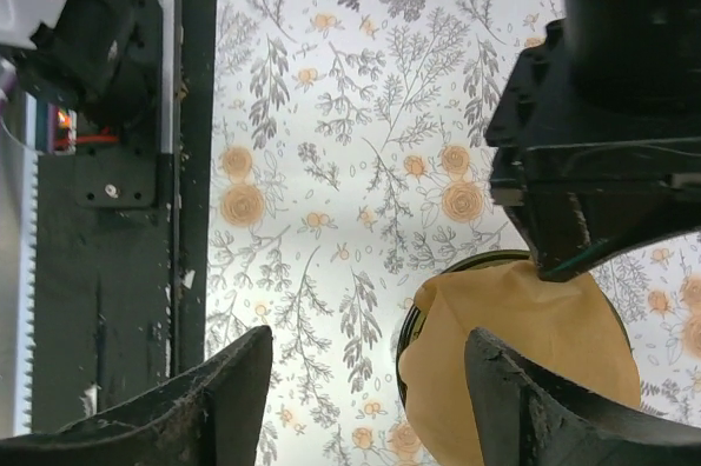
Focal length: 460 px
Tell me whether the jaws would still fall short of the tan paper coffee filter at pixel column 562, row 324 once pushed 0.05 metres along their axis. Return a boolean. False
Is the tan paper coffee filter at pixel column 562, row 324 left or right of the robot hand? right
